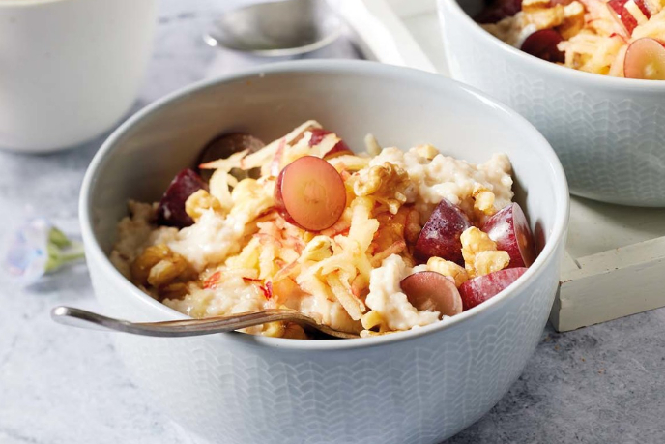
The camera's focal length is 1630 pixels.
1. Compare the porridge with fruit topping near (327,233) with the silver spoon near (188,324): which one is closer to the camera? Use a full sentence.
Comparing the porridge with fruit topping near (327,233) and the silver spoon near (188,324), the smaller distance from the camera belongs to the silver spoon.
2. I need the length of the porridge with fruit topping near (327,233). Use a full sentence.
Along its longest axis, the porridge with fruit topping near (327,233) measures 13.3 cm.
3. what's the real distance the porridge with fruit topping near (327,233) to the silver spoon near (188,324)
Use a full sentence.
The vector from the porridge with fruit topping near (327,233) to the silver spoon near (188,324) has a length of 8.6 cm.
